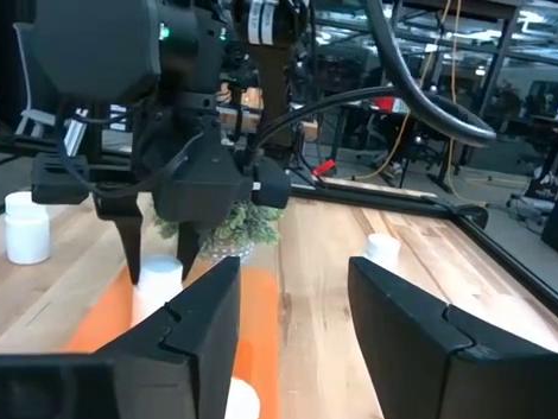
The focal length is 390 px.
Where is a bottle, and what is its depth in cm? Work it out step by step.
Pixel: (26, 217)
Opposite edges: (26, 191), (29, 263)
Size in pixels = sqrt((29 - 26)^2 + (263 - 191)^2) = 72 px
True size ≈ 7.7 cm
Depth = focal length * true size / size in pixels = 390 * 7.7 / 72 = 41.7 cm
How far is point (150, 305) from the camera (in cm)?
31.3
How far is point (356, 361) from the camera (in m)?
0.352
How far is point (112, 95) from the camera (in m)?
0.168
